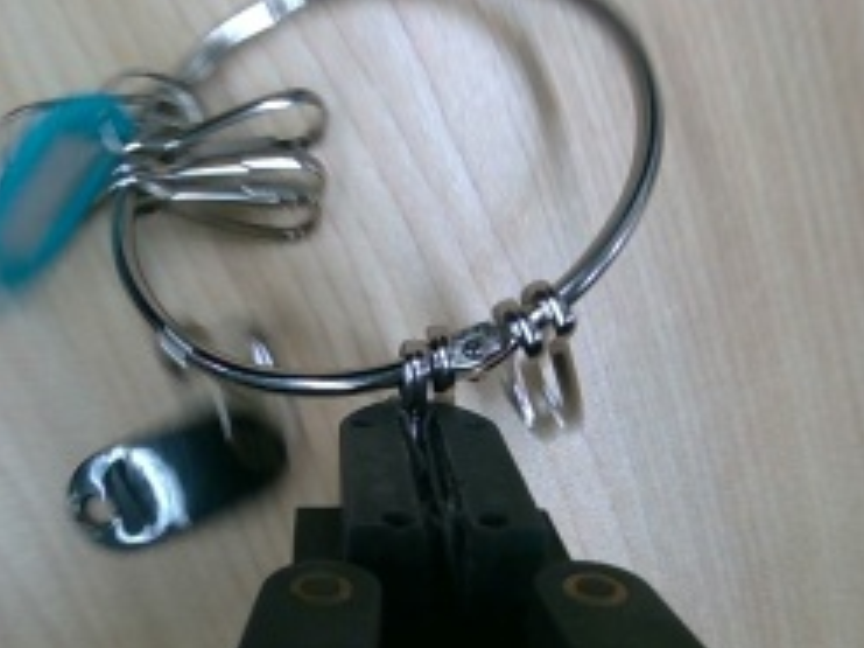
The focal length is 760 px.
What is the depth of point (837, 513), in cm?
16.0
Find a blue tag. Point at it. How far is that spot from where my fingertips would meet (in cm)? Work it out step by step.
Where the fingertips would meet: at (405, 460), depth ≈ 11.2 cm
Blue tag: at (19, 225), depth ≈ 14.7 cm
Ahead = object depth − fingertip depth = 14.7 − 11.2 = 3.5 cm
Right of the fingertips ≈ -7.2 cm
Down from the fingertips ≈ -4.3 cm
Total distance = √(ahead² + right² + down²) = √(3.5² + (-7.2)² + (-4.3)²) = 9.1 cm
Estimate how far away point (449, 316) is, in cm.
15.3
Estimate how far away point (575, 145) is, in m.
0.147
